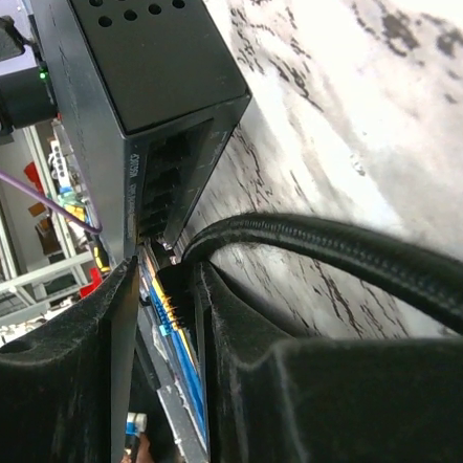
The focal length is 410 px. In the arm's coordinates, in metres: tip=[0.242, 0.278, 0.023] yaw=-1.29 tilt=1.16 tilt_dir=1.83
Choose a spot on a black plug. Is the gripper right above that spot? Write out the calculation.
Black plug: at (177, 280)
Spot straight below the gripper: (168, 268)
Offset right in the picture ≈ 0.005 m
Offset up in the picture ≈ -0.002 m
Picture right, in the arm's axes = (cos(yaw), sin(yaw)) = (cos(-1.29), sin(-1.29)) = (0.277, -0.961)
Picture up, in the arm's axes = (-sin(yaw), cos(yaw)) = (0.961, 0.277)
Move = offset right × picture right + offset up × picture up = 0.005 × (0.277, -0.961) + (-0.002) × (0.961, 0.277) = (-0.001, -0.005) m
Target = tip + move = (0.242, 0.278) + (-0.001, -0.005) = (0.241, 0.273) m
Length of the move = √((-0.001)² + (-0.005)²) = 0.005 m
Lined up (within 0.02 m)? 0.005 < 0.02, so yes
